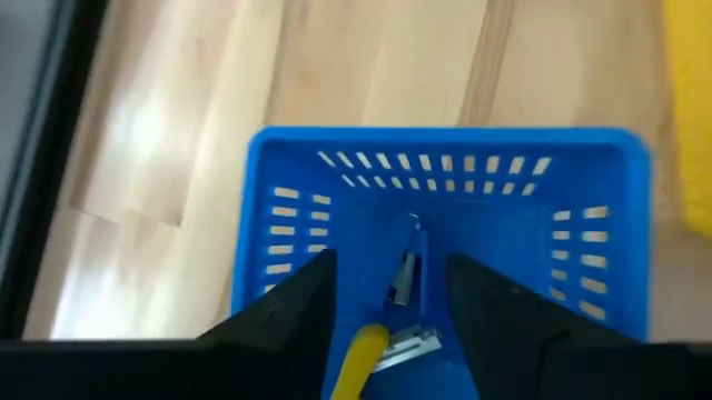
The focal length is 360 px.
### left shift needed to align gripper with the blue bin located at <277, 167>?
Yes

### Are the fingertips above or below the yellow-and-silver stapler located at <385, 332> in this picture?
Above

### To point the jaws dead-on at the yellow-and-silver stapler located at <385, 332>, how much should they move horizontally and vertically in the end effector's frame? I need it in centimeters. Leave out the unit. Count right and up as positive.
(0.1, -4.7)

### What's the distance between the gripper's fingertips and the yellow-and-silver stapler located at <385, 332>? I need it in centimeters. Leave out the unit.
5.4

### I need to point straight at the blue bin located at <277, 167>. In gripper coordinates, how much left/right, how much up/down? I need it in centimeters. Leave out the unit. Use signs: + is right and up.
(-3.8, 2.5)

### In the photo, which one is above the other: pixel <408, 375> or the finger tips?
The finger tips

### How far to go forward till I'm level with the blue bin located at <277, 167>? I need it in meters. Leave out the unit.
0.022

